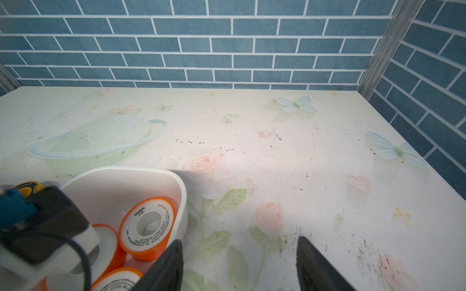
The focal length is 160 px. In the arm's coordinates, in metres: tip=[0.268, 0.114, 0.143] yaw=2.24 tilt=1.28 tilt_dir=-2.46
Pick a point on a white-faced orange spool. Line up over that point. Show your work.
White-faced orange spool: at (146, 225)
Going straight down, the gripper lands at: (240, 290)
Offset right in the image ≈ -0.127 m
Offset up in the image ≈ 0.061 m
Image right, in the arm's axes = (cos(yaw), sin(yaw)) = (cos(2.24), sin(2.24)) = (-0.620, 0.784)
Image up, in the arm's axes = (-sin(yaw), cos(yaw)) = (-0.784, -0.620)
Move = offset right × image right + offset up × image up = -0.127 × (-0.620, 0.784) + 0.061 × (-0.784, -0.620) = (0.031, -0.137) m
Goal = tip + move = (0.268, 0.114) + (0.031, -0.137) = (0.299, -0.023) m
Distance to move = √(0.031² + (-0.137)²) = 0.140 m
Lined up already (within 0.02 m)? 0.140 ≥ 0.02, so no
